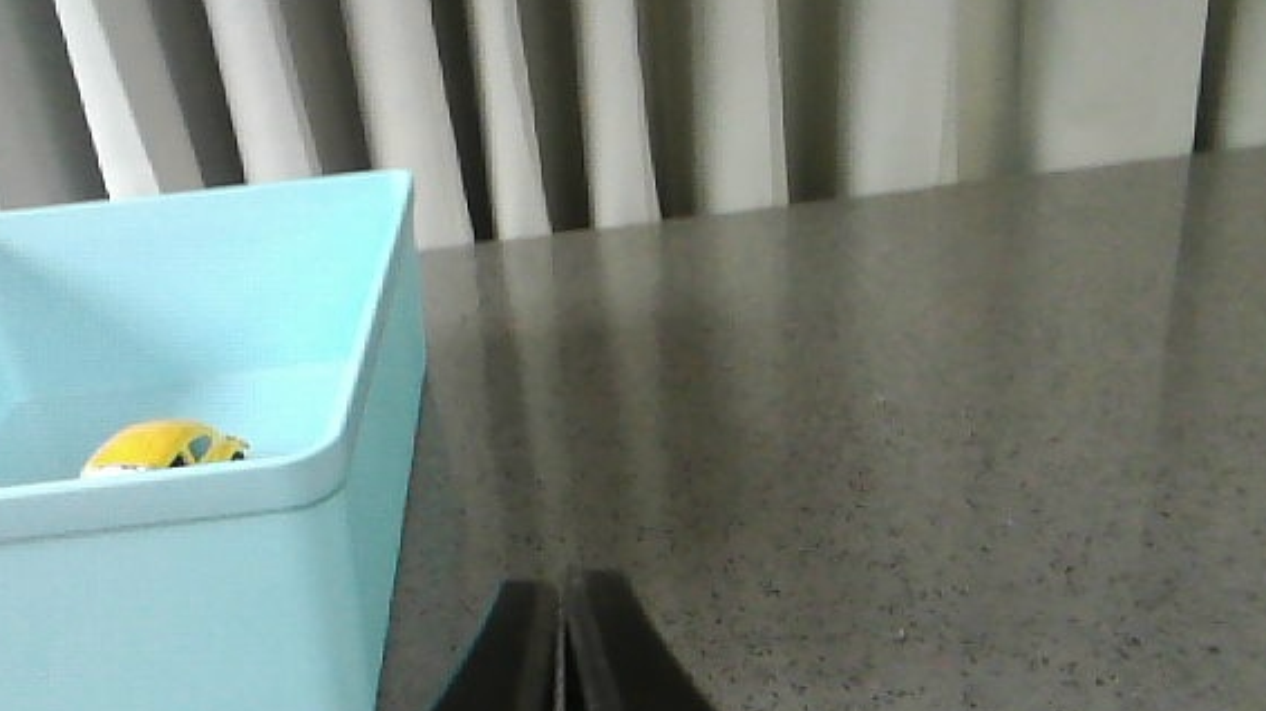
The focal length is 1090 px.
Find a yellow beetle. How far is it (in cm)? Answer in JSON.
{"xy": [164, 441], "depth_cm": 42.9}
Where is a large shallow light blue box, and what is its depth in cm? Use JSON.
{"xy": [70, 629], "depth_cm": 29.6}
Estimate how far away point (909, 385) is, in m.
0.51
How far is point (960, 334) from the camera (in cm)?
55.3
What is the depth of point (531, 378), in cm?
55.8
